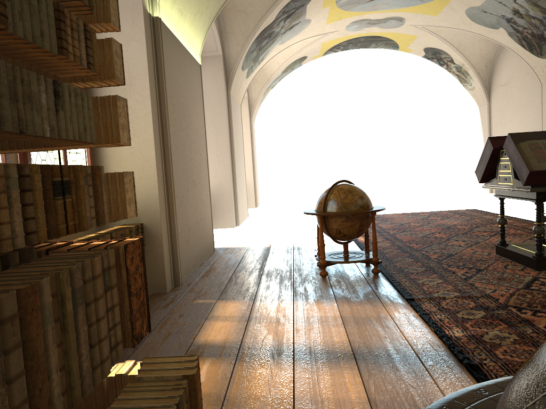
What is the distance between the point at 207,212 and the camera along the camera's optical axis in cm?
980

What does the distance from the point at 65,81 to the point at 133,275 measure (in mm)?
1122

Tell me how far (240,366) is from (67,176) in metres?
2.55

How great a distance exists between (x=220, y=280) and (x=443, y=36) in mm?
17352

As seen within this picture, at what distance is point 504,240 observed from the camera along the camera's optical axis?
7745mm

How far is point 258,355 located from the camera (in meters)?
4.23

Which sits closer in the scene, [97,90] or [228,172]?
[97,90]

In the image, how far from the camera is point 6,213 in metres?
1.58

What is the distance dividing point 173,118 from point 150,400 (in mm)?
5732

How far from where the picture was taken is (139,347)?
4.63 meters

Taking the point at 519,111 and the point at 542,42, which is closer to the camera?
the point at 542,42

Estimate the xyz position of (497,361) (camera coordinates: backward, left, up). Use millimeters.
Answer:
(-3732, -1774, -1165)

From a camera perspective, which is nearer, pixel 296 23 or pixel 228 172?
pixel 228 172

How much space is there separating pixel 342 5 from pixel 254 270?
12.2 metres

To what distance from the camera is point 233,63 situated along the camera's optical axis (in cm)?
1440

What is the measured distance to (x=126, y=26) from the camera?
648 centimetres

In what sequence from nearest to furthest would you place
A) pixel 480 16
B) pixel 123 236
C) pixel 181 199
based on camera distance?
pixel 123 236 < pixel 181 199 < pixel 480 16

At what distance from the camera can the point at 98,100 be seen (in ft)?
8.47

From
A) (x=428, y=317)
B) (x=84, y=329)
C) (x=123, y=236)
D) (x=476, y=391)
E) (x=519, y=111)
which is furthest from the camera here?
(x=519, y=111)

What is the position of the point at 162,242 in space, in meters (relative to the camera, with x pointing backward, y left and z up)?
(-6.73, 1.57, -0.40)

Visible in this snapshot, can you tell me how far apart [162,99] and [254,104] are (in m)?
15.7

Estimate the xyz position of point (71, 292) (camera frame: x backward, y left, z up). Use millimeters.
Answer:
(-2008, 857, -335)

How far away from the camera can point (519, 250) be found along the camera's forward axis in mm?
7225
